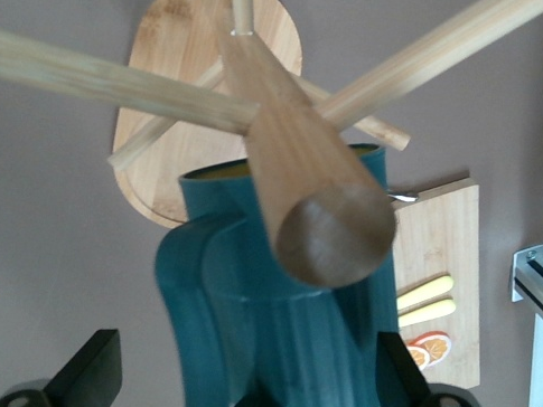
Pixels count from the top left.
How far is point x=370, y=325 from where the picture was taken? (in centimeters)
Looks like 14.5 centimeters.
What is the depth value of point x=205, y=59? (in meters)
About 0.328 meters from the camera.
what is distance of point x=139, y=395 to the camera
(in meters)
About 0.516 meters from the camera.
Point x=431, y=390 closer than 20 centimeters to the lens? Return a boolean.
True
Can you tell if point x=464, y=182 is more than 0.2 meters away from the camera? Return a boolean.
True
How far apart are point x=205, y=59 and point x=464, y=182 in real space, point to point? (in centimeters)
Estimated: 27.6 centimeters.
